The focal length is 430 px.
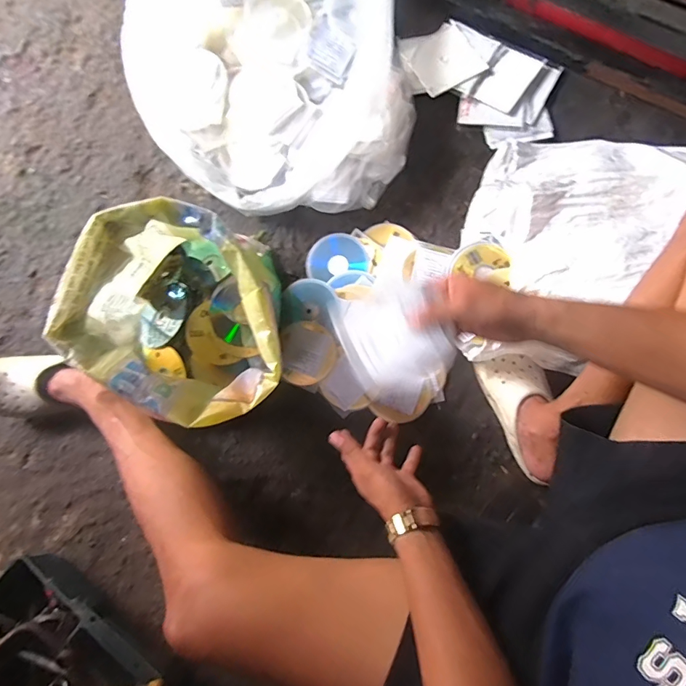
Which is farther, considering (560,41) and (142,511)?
(560,41)

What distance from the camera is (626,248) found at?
0.674 meters

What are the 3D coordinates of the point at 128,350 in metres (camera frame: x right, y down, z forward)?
(-0.286, 0.010, 0.571)

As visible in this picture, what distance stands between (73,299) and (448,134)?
2.380 ft

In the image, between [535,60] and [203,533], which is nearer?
[203,533]

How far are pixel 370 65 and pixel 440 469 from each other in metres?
0.760

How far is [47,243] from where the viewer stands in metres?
0.846

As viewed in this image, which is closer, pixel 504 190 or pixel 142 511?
pixel 142 511

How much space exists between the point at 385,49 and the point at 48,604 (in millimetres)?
1106

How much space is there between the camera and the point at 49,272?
2.721 ft

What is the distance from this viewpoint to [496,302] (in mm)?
417

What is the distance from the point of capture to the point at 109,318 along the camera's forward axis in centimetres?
67.2

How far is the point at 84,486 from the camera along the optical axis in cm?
75.0

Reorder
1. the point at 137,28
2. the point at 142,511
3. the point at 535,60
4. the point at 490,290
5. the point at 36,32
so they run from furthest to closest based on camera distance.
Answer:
the point at 36,32
the point at 535,60
the point at 137,28
the point at 142,511
the point at 490,290

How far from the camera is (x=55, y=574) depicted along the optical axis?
2.171 ft

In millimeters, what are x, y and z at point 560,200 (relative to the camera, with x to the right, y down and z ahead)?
(360, -235, 709)

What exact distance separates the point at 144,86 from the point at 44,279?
40.7 cm

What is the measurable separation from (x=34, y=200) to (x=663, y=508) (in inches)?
44.40

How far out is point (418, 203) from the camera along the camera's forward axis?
853mm

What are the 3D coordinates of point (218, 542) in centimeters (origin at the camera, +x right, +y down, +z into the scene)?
(-14.9, 23.9, 51.2)

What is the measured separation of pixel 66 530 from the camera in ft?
2.390

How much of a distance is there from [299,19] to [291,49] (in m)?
0.065

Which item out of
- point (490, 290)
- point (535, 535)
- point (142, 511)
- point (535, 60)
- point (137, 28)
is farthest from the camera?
point (535, 60)
